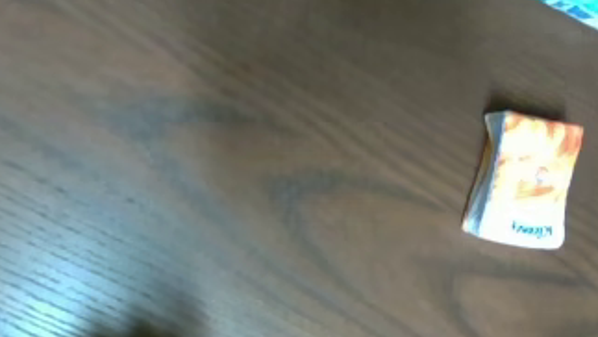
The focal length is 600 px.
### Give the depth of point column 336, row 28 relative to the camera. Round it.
Point column 336, row 28 sits about 36 cm away.

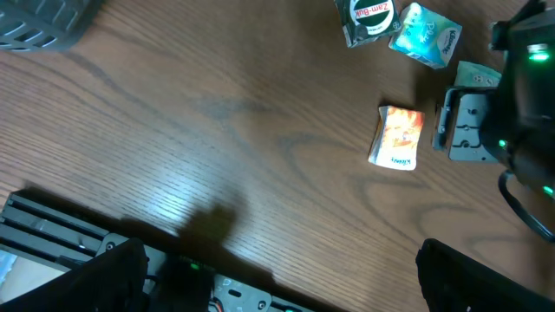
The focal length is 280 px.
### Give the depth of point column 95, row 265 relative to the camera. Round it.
Point column 95, row 265 sits about 7 cm away.

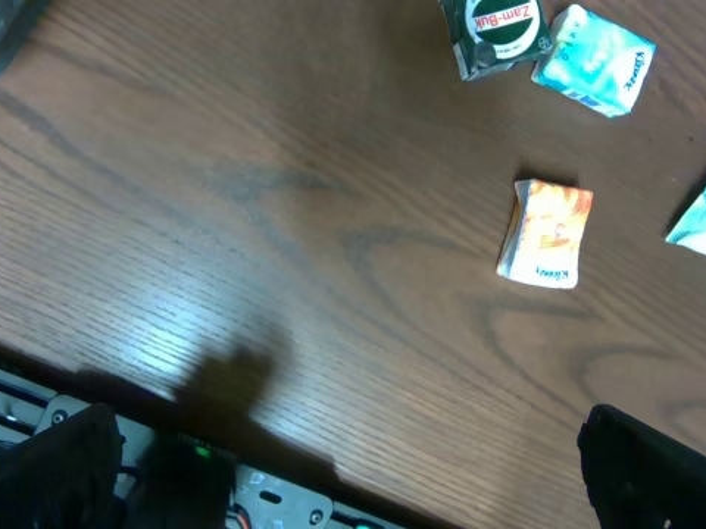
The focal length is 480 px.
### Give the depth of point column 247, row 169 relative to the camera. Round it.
Point column 247, row 169 sits about 33 cm away.

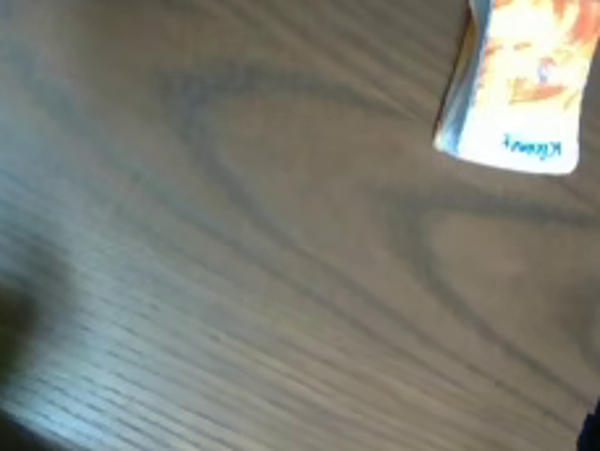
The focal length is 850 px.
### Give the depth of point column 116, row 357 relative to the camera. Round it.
Point column 116, row 357 sits about 35 cm away.

